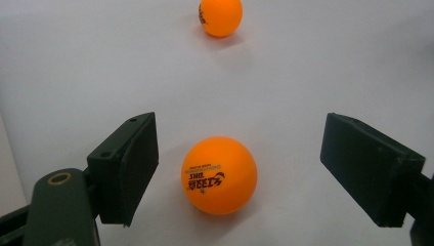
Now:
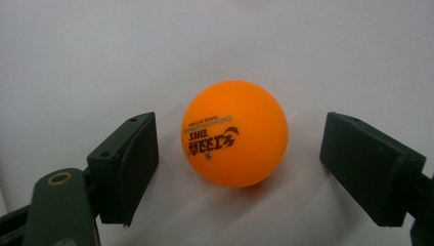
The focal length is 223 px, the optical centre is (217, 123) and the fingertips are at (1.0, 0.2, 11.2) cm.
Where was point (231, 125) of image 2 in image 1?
[220, 171]
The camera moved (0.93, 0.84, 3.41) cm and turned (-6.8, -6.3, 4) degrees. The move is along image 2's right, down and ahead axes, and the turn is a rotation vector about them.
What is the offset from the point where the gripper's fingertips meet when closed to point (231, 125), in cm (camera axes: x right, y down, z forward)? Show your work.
Same point in image 1: (220, 171)
Lens distortion: small
Corrected for the turn = (220, 171) rotated by (6.8, 6.3, -4) degrees = (247, 143)
Disparity in y = 143 - 125 = 18 px
Pixels from centre = 143 - 123 = 20 px
Depth = (focal length * move down - pixels from centre * move ahead) / disparity = (223 * 0.84 - 20 * 3.41) / 18 = (187.32 - 68.2) / 18 = 119.12 / 18 = 6.6 cm
Right of the camera = (x - centre x) * depth / focal length = (231 - 217) * 6.6 / 223 = 0.4 cm
Down from the camera = (y - centre y) * depth / focal length = (125 - 123) * 6.6 / 223 = 0.1 cm
From the fingertips = (right, down, depth) - fingertips = (0.4, 0.1, 6.6) - (1.0, 0.2, 11.2) = (-0.6, -0.1, -4.6) cm
Would the fingertips close on that exact spot? maybe
